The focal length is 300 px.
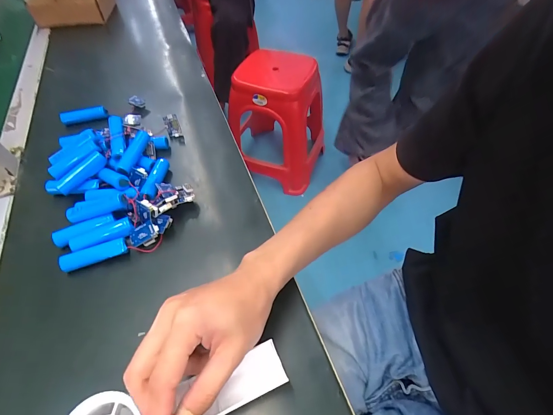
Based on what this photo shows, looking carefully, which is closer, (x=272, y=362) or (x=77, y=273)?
(x=272, y=362)

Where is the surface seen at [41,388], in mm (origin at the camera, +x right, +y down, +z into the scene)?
(-210, 162, 267)

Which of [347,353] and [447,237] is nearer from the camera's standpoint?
[447,237]

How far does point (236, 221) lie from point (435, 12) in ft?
2.748

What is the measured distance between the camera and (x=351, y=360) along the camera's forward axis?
1.273 feet

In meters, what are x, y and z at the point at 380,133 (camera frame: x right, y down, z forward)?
(0.401, -0.285, 1.150)

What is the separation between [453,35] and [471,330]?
838 millimetres

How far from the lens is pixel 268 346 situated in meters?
0.253

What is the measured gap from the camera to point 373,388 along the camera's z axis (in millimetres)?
387

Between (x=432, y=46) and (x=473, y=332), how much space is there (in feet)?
2.752

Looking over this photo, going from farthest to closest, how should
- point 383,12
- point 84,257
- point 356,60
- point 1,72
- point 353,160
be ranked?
point 353,160, point 356,60, point 383,12, point 1,72, point 84,257

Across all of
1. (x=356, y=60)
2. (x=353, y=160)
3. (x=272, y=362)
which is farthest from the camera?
(x=353, y=160)

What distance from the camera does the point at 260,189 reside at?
1224mm

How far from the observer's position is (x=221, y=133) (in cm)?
47.2

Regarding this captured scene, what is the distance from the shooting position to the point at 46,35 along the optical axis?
2.226 ft

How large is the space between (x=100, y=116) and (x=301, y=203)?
913 mm

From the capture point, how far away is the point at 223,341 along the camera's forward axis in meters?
0.219

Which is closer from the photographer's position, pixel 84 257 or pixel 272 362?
pixel 272 362

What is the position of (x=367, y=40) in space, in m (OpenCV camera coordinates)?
(0.282, -0.519, 0.927)

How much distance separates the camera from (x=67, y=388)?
26.5 centimetres

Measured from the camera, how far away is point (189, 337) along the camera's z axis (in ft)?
0.660

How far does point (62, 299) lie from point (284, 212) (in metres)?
0.988

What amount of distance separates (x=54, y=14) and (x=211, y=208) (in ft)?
2.396
